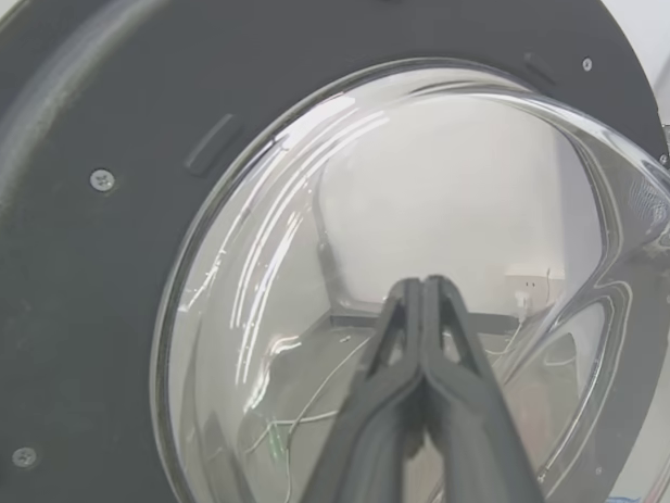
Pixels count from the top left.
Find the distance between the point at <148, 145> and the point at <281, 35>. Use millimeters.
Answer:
~69mm
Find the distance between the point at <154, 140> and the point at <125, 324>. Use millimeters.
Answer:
~69mm
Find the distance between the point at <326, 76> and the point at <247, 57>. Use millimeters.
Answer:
~33mm
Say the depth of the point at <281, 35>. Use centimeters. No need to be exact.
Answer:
~23cm
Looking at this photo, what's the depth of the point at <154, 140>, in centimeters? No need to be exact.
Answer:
~21cm
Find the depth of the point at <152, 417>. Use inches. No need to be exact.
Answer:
~9in
